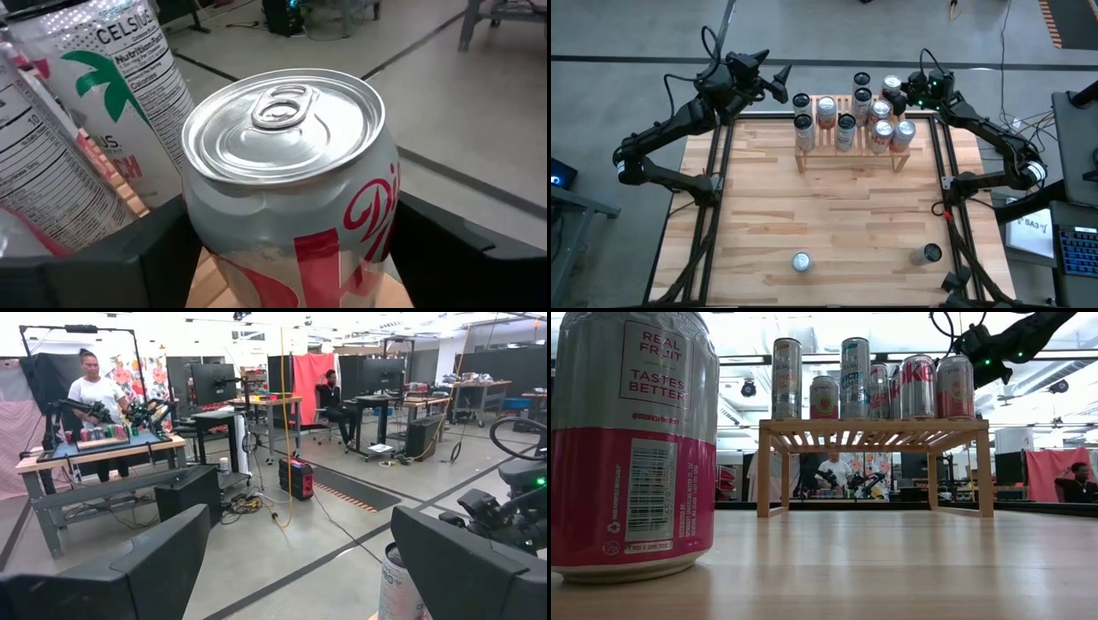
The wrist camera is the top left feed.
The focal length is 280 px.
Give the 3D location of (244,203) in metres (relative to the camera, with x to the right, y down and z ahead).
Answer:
(-0.007, 0.012, 0.065)

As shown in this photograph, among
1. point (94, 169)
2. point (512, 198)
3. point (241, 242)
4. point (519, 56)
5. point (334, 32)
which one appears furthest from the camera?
point (334, 32)

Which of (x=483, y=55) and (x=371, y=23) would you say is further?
(x=371, y=23)

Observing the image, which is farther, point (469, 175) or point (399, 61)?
point (399, 61)

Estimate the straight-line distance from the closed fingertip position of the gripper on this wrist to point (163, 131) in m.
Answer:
0.076

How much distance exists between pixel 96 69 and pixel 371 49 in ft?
9.303

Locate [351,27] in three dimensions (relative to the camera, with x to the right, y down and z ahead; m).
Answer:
(0.893, -1.379, 3.090)

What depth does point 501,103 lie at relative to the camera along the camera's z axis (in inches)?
67.83

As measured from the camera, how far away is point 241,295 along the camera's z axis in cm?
8.4

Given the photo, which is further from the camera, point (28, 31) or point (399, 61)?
point (399, 61)

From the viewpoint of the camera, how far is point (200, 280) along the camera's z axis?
0.568 ft

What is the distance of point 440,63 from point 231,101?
2603 millimetres

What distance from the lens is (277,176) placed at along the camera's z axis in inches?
2.48

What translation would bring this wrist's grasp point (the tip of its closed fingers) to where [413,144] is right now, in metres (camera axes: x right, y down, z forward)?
(0.821, -0.061, 1.507)

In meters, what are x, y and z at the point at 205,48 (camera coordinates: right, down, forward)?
(-0.841, -1.306, 3.519)

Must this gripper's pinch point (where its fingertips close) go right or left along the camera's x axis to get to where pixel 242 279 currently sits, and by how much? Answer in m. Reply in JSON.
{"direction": "left", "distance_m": 0.019}

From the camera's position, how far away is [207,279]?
173 millimetres

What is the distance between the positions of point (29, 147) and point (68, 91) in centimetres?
2.7

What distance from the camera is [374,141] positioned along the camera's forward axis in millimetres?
67

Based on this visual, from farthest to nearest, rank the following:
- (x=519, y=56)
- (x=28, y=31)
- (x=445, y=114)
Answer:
(x=519, y=56), (x=445, y=114), (x=28, y=31)

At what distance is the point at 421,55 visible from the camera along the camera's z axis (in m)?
2.348

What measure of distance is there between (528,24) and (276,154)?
3.344m

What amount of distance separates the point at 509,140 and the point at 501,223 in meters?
0.580

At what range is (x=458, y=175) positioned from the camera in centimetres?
139.4

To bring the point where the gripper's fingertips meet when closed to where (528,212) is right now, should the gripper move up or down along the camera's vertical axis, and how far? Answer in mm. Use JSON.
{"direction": "down", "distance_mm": 246}

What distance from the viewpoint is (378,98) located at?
2.99 inches

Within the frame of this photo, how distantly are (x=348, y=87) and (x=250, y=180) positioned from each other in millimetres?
43
